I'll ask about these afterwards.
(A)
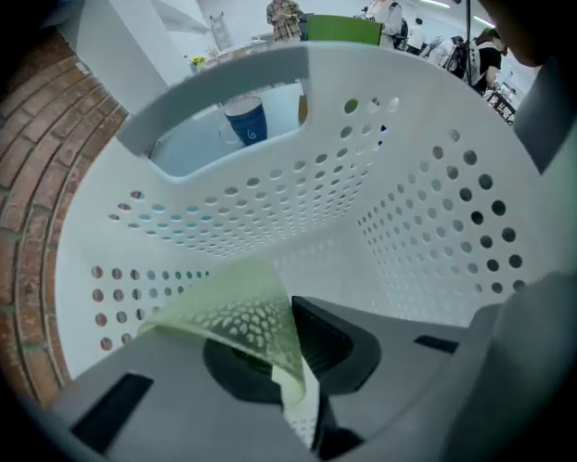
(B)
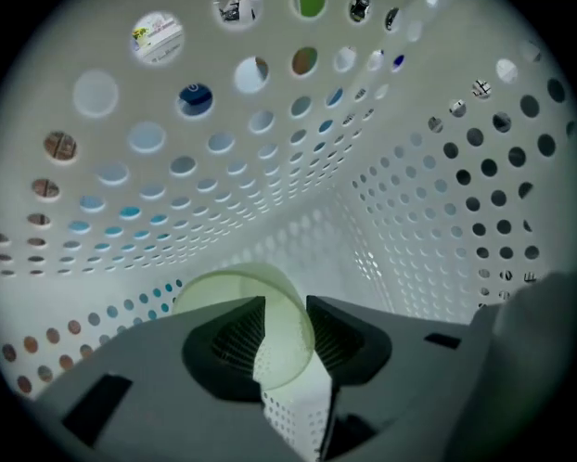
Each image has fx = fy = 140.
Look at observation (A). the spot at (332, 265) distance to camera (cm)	22
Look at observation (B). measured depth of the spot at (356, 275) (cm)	19
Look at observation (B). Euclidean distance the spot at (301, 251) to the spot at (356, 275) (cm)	9
